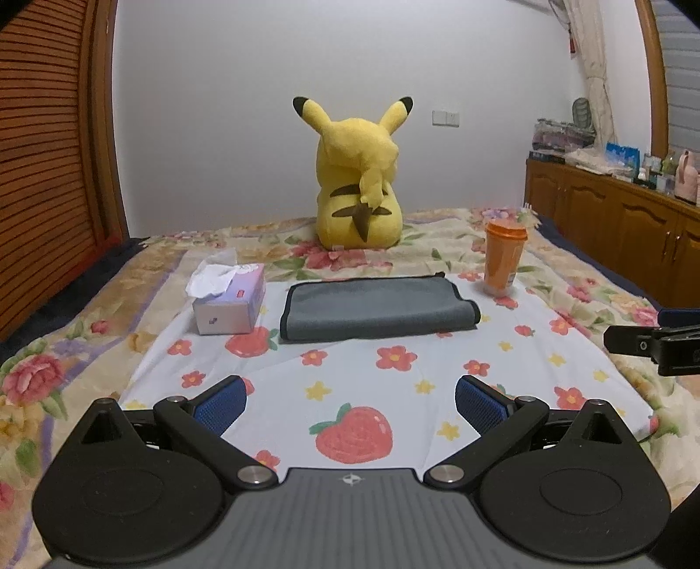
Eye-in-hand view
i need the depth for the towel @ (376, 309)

Roughly 0.502 m

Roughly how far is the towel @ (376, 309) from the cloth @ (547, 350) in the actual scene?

Roughly 0.272 m

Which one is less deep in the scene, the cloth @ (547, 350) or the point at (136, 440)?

The point at (136, 440)

